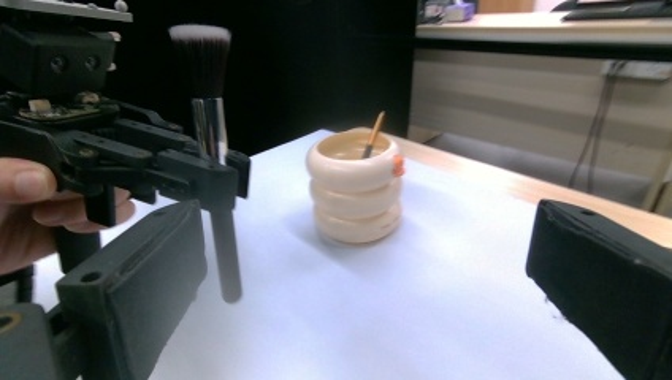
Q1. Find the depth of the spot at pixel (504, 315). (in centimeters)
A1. ~27.9 centimeters.

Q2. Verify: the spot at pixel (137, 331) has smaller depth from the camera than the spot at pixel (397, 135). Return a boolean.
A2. True

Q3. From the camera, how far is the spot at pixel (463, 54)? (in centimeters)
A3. ~150.3 centimeters.

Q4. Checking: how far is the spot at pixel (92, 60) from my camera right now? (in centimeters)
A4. ~18.8 centimeters.

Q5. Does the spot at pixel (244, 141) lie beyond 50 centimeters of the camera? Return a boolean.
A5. True

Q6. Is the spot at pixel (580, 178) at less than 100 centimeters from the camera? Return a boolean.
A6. False

